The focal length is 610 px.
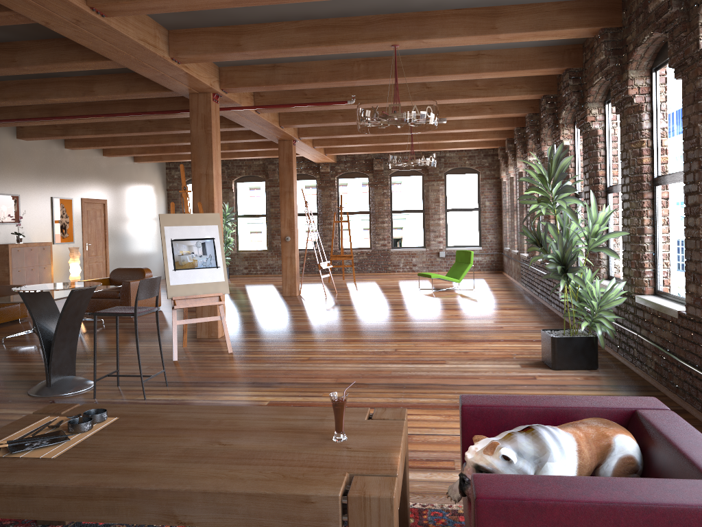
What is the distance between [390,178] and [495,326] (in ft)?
30.0

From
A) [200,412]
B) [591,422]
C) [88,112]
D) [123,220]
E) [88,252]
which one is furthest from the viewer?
[123,220]

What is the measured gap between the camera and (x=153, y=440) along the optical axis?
7.95 feet

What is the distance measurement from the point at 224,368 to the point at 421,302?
5237 millimetres

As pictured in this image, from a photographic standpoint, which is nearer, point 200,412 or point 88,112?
point 200,412

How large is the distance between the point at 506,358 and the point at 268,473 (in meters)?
4.47

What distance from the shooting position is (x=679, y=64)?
4349 millimetres

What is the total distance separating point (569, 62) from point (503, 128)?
14.8ft

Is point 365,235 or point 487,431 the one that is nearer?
point 487,431

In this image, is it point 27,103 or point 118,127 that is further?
point 118,127

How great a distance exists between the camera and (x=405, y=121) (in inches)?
219

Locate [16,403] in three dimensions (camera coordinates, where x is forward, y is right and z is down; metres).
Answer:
(4.99, -2.74, 1.38)

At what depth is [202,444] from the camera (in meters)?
2.37

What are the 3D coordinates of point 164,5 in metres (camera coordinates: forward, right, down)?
(4.69, -1.44, -1.78)

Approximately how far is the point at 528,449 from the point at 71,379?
14.7ft

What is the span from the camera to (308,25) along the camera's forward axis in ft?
19.4

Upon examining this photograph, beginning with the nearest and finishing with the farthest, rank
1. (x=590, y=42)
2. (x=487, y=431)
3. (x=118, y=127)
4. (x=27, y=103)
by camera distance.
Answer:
(x=487, y=431), (x=590, y=42), (x=27, y=103), (x=118, y=127)

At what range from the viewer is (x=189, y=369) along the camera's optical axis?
6.01 metres

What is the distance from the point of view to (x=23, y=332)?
7.80m

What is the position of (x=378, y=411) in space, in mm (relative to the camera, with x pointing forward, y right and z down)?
(2725, 125, 789)

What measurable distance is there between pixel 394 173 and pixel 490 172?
2.57 meters

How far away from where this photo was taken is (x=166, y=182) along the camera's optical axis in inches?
683

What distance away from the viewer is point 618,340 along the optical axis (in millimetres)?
6006
